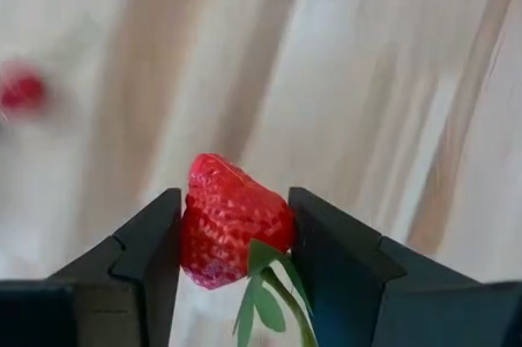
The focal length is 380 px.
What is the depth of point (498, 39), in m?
0.184
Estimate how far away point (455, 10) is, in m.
0.186
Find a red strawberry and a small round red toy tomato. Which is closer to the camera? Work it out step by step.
Red strawberry: pixel (236, 213), depth ≈ 9.2 cm
Small round red toy tomato: pixel (21, 88), depth ≈ 20.6 cm
Compare the depths: 9.2 < 20.6
Closer to the camera: red strawberry
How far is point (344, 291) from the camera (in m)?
0.072
